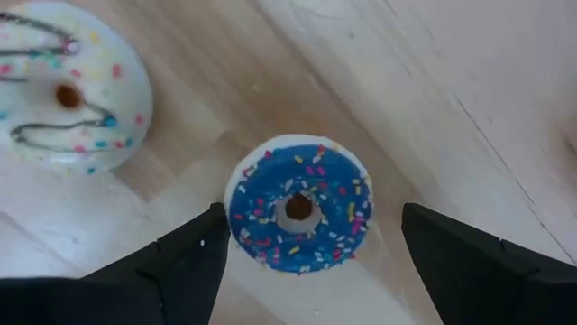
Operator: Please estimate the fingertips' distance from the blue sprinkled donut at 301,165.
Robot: Close to 3.5 cm.
